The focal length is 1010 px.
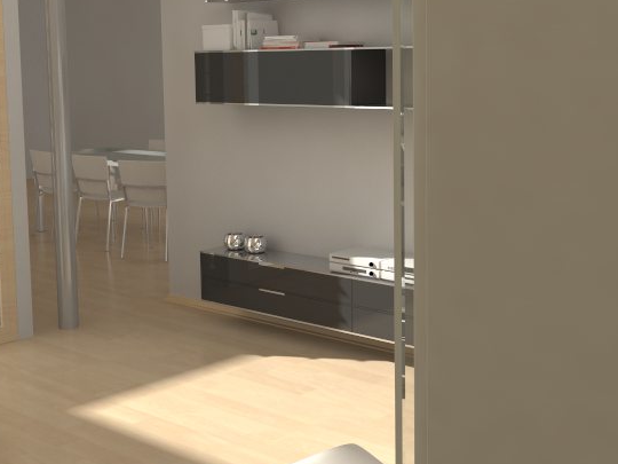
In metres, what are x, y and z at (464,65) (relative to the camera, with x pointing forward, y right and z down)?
(0.37, 0.06, -0.06)

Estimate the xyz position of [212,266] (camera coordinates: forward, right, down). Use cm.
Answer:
(611, -58, 20)

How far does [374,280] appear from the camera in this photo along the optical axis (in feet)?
17.4

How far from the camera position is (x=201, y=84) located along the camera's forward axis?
595 cm

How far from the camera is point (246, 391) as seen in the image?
5.01 m

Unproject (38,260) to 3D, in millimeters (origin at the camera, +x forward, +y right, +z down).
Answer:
(8293, -2212, 232)

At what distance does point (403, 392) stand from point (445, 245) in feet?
0.21

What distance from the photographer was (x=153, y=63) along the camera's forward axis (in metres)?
12.5

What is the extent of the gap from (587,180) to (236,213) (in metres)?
6.02

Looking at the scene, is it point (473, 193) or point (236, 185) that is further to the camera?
point (236, 185)

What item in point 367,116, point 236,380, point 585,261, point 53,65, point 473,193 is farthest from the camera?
point 53,65

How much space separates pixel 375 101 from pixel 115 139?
838 centimetres

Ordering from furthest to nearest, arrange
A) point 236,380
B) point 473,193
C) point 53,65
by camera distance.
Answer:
1. point 53,65
2. point 236,380
3. point 473,193

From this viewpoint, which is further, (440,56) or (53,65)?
(53,65)

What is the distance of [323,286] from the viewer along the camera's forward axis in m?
5.53

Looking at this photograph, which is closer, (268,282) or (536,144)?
(536,144)

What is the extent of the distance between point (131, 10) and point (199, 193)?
679 centimetres

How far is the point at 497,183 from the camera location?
1.20 ft

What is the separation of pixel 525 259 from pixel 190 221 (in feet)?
20.8

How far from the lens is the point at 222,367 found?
5.40 metres

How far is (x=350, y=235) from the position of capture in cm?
574

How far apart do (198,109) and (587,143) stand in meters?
6.20

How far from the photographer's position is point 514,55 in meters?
0.35
